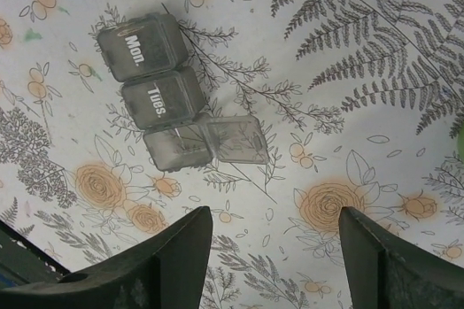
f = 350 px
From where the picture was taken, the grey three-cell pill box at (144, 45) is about 18 centimetres away.
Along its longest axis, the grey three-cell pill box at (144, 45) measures 4 centimetres.
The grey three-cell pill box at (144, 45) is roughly 3 centimetres across.
